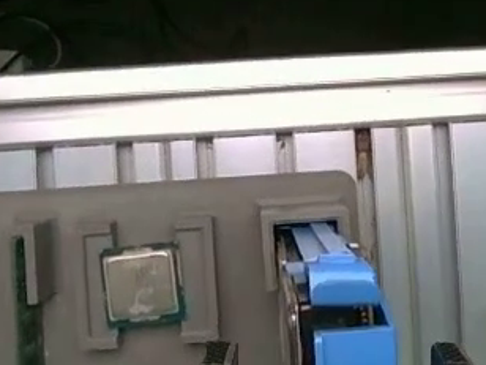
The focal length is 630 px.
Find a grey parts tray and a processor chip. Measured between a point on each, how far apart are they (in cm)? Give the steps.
Grey parts tray: at (14, 256), depth ≈ 27.2 cm
Processor chip: at (141, 274), depth ≈ 28.8 cm
Difference across the image ≈ 5.3 cm
Depth difference = 28.8 − 27.2 = 1.6 cm
Total distance = √(difference across the image² + depth difference²) = √(5.3² + 1.6²) = 5.5 cm
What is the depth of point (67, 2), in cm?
114.3
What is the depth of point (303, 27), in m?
1.15
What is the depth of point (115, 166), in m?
0.31
